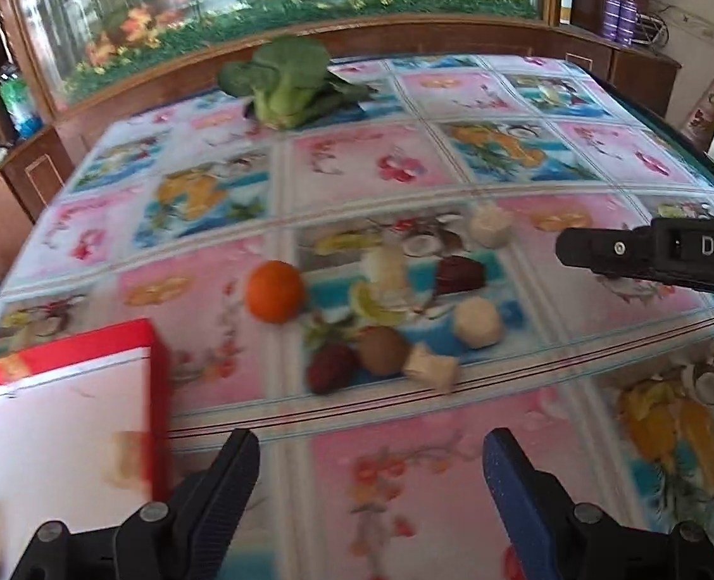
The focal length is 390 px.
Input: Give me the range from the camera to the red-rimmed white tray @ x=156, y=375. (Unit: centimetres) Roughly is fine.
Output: roughly 17 centimetres
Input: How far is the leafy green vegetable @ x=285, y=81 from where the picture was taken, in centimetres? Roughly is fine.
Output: roughly 35 centimetres
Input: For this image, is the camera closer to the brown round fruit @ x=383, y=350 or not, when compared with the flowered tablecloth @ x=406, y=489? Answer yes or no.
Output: no
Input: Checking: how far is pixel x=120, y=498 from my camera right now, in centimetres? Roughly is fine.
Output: roughly 14 centimetres
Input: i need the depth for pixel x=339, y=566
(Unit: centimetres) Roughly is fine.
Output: roughly 13 centimetres
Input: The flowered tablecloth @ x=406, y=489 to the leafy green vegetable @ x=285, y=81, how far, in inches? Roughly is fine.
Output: roughly 15 inches
